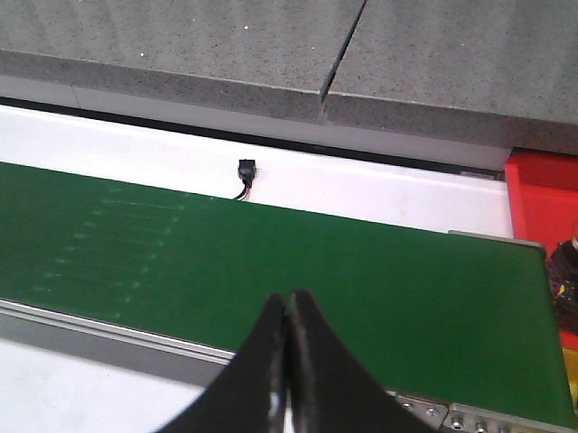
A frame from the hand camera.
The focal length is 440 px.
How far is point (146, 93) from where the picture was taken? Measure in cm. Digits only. 58.4
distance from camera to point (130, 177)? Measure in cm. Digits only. 55.5
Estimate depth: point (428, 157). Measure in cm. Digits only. 55.1
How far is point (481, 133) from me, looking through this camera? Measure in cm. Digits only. 49.2
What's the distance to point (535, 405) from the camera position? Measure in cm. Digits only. 28.3
